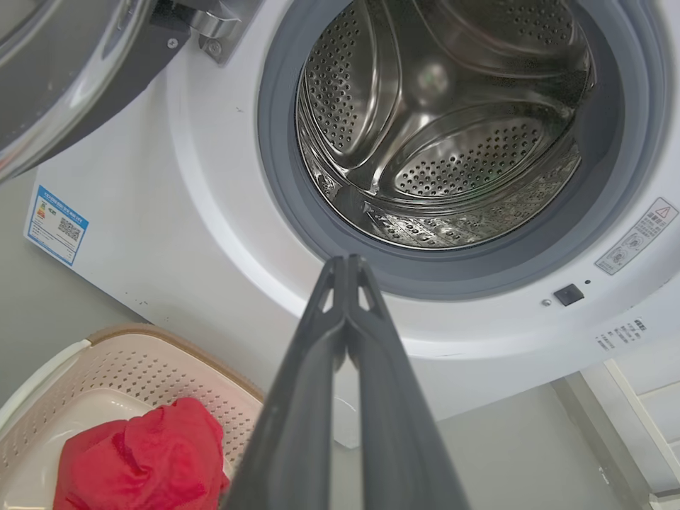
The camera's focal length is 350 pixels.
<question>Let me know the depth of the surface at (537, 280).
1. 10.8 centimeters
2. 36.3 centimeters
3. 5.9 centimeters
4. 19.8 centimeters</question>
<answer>2. 36.3 centimeters</answer>
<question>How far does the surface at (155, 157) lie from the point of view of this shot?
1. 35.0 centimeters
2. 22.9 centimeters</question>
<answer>1. 35.0 centimeters</answer>
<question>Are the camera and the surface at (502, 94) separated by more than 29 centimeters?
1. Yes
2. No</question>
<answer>1. Yes</answer>
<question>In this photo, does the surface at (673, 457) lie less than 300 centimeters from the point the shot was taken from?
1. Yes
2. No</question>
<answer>1. Yes</answer>
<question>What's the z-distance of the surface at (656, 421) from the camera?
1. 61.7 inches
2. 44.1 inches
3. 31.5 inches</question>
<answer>1. 61.7 inches</answer>
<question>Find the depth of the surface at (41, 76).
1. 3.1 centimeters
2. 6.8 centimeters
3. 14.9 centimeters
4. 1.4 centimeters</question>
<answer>3. 14.9 centimeters</answer>
